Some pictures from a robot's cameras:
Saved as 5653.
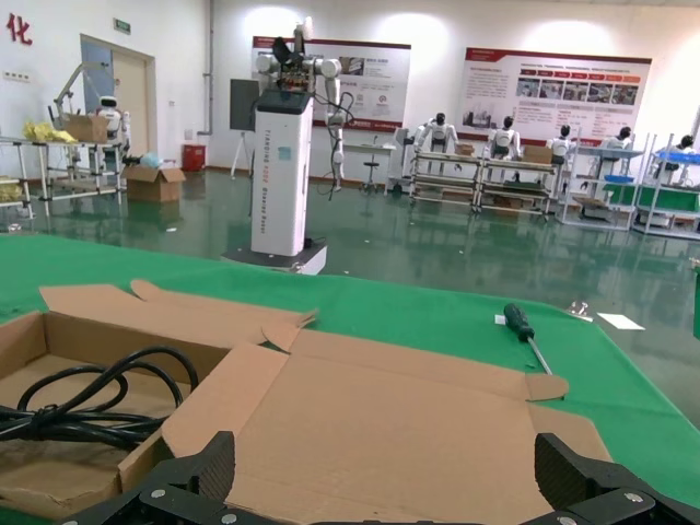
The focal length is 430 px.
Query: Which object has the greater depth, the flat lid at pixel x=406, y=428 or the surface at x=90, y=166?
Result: the surface at x=90, y=166
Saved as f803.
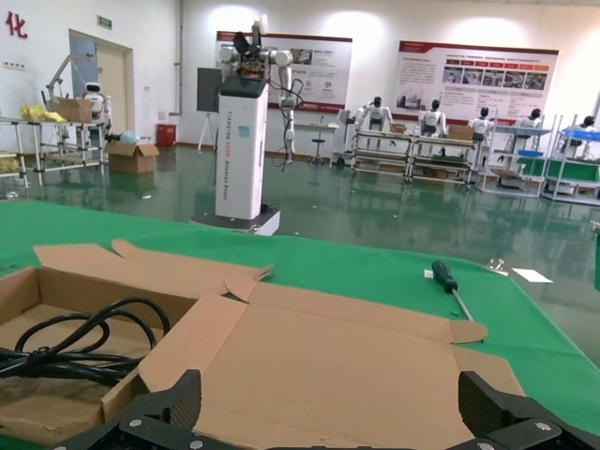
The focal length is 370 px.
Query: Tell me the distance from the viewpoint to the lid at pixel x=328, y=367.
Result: approx. 0.37 m
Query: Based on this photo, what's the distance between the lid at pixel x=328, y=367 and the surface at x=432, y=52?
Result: approx. 6.69 m
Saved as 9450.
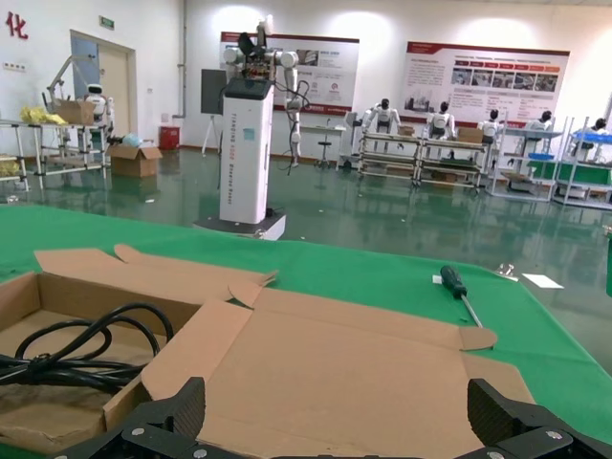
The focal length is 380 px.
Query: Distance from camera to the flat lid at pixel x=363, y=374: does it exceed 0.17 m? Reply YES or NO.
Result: YES
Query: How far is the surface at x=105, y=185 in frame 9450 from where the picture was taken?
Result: approx. 4.50 m
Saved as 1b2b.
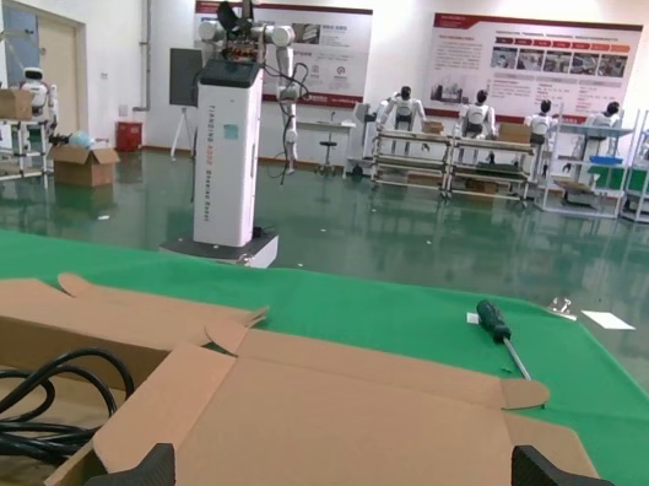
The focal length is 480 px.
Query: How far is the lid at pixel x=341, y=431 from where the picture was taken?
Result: approx. 0.38 m
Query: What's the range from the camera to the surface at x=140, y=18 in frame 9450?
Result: approx. 6.04 m
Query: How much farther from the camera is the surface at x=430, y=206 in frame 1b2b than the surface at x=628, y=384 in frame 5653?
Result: 4.89 m
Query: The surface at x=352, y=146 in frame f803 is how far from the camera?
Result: approx. 6.23 m
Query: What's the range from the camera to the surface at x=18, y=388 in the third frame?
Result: approx. 0.36 m
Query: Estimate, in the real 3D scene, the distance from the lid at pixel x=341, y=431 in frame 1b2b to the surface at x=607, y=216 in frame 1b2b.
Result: approx. 6.15 m
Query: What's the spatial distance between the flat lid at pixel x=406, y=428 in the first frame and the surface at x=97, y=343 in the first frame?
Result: approx. 0.35 m
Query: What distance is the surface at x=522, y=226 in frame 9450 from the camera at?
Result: approx. 4.23 m
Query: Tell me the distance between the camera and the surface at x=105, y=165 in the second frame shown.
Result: approx. 5.18 m
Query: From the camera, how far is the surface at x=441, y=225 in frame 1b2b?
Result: approx. 4.72 m
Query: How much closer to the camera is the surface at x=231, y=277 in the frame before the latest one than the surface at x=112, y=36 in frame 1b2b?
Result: 5.75 m
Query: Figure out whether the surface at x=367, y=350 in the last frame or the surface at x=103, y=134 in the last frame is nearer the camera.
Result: the surface at x=367, y=350 in the last frame
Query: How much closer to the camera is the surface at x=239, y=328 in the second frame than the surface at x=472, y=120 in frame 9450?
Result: 5.66 m
